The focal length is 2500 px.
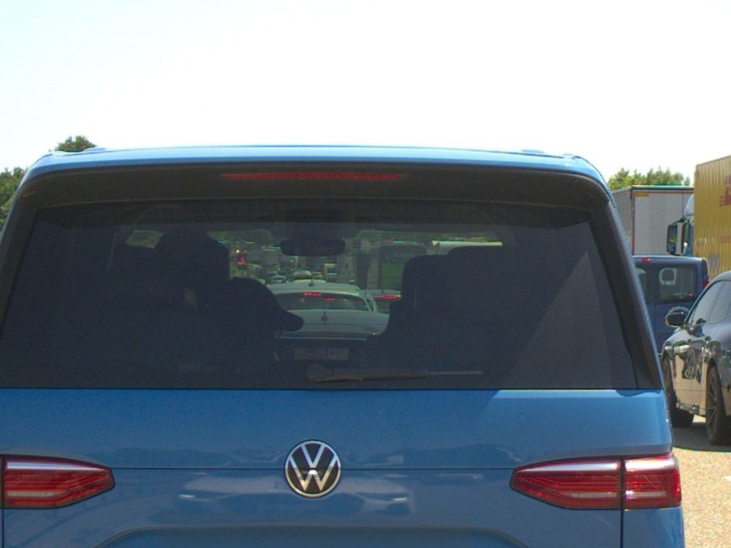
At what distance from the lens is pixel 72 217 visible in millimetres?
5773

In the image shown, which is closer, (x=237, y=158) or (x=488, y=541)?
(x=488, y=541)

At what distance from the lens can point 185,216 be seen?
5724mm

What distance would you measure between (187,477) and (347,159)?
3.23 ft

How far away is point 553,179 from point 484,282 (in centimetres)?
29

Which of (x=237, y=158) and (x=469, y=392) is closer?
(x=469, y=392)

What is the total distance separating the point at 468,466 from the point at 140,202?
96cm

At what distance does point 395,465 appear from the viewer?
18.4 ft

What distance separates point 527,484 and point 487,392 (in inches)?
8.9

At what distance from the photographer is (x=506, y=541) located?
563 cm

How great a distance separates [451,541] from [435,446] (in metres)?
0.22

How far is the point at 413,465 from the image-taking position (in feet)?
18.4

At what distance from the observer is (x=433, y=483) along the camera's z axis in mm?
5607

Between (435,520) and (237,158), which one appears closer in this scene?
(435,520)

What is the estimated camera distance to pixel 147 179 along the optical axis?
568 cm

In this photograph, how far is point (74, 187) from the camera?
221 inches

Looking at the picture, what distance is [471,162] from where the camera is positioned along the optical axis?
21.1 feet

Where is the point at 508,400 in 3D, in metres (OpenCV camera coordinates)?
(0.32, 0.28, 5.60)

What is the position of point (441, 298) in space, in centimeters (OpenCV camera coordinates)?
(17, 6, 580)

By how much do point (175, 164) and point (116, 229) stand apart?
0.60m

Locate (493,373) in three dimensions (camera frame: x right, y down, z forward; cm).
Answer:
(29, 23, 573)
